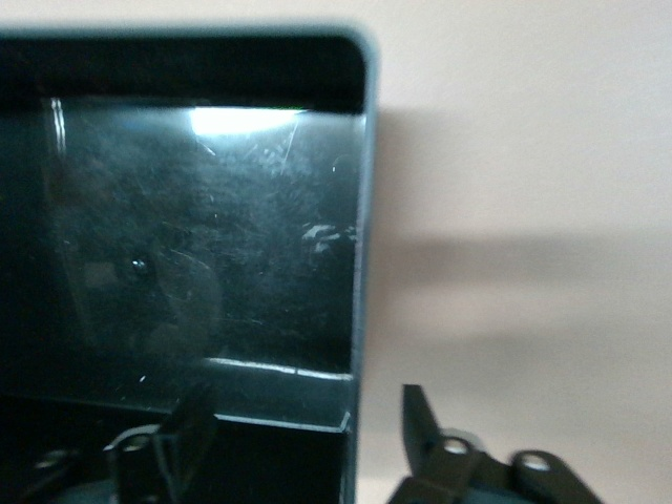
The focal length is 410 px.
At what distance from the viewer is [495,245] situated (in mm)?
257

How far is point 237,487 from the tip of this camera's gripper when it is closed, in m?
0.118

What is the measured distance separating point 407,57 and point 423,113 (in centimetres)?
3.4

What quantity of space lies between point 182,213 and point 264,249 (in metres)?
0.062

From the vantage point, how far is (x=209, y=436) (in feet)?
0.495

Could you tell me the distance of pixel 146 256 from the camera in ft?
0.941

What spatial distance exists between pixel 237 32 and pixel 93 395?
0.963 ft

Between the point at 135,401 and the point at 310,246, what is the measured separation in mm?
185

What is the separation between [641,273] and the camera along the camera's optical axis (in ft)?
0.817

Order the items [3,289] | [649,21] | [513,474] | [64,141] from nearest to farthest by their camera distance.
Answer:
[513,474], [649,21], [64,141], [3,289]

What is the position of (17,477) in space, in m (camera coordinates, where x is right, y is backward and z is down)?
(-0.079, -0.099, 0.055)

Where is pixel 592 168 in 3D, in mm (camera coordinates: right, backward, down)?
(152, -241, -51)

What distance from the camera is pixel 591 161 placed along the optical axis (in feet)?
0.789

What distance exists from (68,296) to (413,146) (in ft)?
0.890

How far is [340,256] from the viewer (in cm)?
27.0

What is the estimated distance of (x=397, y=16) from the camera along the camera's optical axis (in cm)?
23.9

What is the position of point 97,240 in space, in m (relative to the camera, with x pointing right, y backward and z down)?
(-0.173, -0.289, -0.009)

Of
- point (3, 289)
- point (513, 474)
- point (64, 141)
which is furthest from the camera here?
point (3, 289)

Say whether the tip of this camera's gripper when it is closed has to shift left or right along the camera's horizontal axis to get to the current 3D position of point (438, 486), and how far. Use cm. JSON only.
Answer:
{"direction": "right", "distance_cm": 3.3}

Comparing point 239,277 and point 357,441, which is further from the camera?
point 239,277

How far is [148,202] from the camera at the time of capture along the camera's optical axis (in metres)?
0.278

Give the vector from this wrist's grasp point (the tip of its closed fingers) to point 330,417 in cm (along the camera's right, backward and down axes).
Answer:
(0.5, -12.8, 5.8)

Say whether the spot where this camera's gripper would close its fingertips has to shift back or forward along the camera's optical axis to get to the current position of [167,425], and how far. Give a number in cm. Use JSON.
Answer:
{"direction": "back", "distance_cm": 4.1}

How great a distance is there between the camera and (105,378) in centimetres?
31.0

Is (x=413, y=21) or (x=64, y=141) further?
(x=64, y=141)

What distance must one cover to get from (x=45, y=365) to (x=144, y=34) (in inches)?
10.89

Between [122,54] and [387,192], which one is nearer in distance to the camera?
[122,54]
